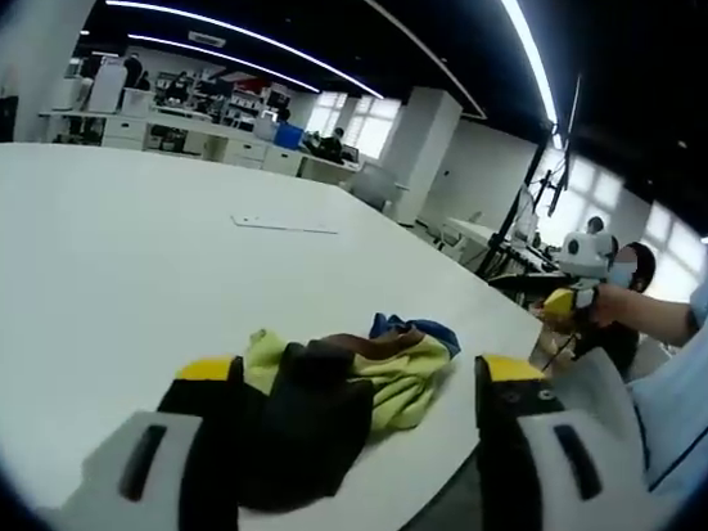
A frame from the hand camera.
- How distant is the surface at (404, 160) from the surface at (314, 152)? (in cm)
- They're about 209.3 cm apart.
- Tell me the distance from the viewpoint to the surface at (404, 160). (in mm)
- Estimated at 4323 mm.
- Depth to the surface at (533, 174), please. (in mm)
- Looks like 911 mm.
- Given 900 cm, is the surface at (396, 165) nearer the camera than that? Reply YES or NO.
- YES.
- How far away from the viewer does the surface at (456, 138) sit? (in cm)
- Somewhere near 482.4 cm.
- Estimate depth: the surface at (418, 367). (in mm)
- 282 mm, roughly.
